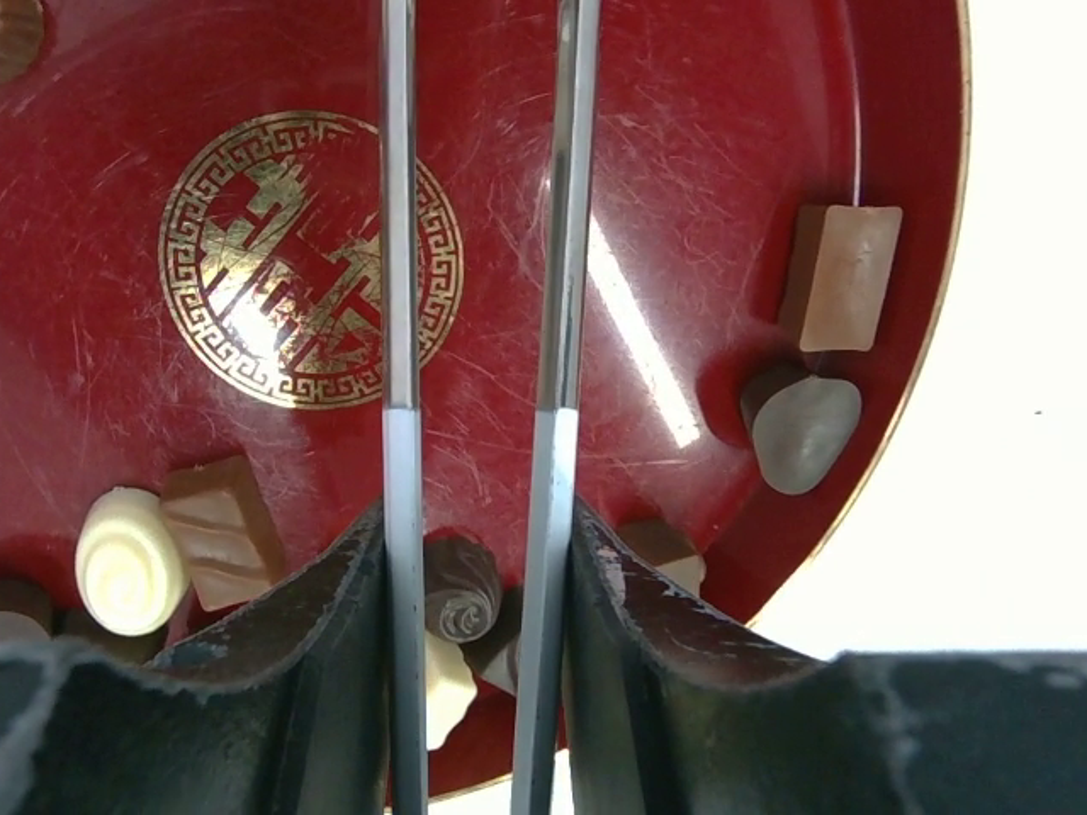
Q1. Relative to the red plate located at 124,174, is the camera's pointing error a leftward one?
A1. no

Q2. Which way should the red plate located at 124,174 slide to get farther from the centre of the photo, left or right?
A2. left

